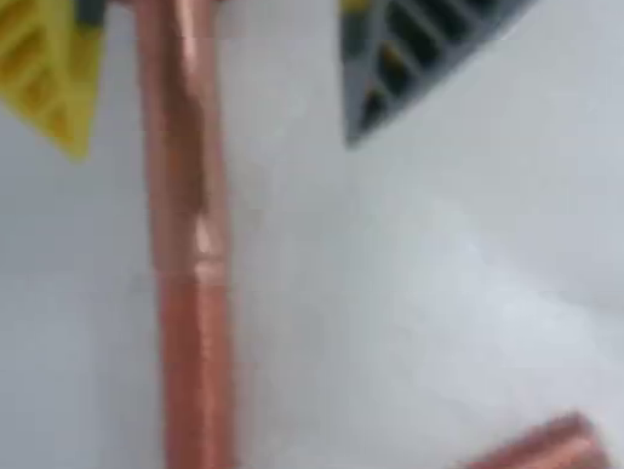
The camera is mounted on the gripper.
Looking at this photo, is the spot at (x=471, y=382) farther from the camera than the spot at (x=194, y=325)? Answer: yep
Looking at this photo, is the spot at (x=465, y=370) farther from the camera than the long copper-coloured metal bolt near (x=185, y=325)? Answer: yep
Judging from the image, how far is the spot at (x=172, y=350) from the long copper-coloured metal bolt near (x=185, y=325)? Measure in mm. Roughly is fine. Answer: around 8 mm
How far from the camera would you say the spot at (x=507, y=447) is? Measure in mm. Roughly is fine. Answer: around 166 mm
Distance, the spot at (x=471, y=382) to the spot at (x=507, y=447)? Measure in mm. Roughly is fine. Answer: around 22 mm
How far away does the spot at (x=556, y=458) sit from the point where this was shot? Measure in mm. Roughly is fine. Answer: around 160 mm
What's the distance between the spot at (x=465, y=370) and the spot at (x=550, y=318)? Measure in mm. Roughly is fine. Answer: around 31 mm
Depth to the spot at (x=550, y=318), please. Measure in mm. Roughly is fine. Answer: around 169 mm
